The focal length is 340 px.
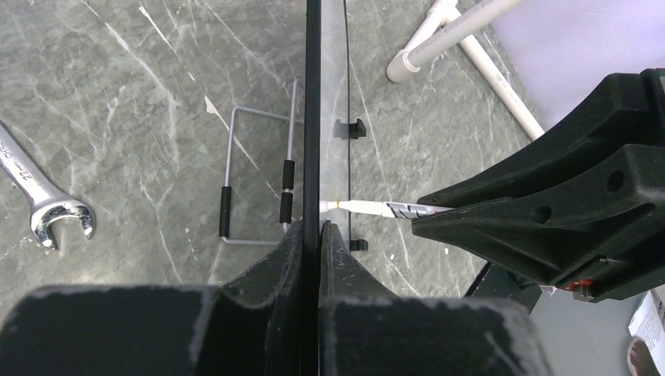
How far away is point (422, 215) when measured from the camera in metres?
0.204

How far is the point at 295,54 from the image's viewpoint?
440mm

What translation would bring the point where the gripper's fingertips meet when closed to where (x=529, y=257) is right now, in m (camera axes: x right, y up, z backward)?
(0.116, -0.020, -0.037)

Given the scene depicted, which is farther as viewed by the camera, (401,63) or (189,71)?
(401,63)

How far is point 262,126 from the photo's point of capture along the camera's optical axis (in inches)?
15.74

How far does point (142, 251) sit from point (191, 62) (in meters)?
0.206

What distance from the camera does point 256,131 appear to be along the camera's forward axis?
0.395 m

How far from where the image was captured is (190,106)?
0.362 m

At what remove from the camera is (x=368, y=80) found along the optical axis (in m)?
0.494

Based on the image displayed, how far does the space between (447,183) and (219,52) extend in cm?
38.0

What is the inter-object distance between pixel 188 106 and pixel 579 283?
14.36 inches

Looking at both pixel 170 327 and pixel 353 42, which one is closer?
pixel 170 327

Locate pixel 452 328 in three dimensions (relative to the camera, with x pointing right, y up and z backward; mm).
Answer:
(12, -14, -33)

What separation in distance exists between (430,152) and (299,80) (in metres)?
0.236

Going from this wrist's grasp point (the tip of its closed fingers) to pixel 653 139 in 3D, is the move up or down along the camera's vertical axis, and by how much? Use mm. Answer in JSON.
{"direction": "up", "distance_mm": 35}

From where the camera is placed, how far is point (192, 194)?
349 millimetres

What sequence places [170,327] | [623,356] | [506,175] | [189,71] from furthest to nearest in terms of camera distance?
[623,356] > [189,71] > [506,175] > [170,327]

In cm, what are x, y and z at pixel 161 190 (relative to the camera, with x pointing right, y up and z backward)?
(-16.9, -0.1, -33.4)

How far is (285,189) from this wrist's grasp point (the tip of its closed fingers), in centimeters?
25.4

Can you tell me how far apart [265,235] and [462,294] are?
0.326m

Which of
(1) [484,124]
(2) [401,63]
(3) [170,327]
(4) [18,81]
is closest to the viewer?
(3) [170,327]

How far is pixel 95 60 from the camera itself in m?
0.324

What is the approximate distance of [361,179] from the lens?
0.460 m

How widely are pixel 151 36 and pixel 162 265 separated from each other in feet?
0.782

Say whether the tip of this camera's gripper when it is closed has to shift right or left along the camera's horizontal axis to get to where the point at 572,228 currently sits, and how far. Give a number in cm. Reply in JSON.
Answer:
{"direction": "right", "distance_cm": 10.6}

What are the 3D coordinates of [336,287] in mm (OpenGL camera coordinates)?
(1, -23, -80)

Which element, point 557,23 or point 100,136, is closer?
point 100,136
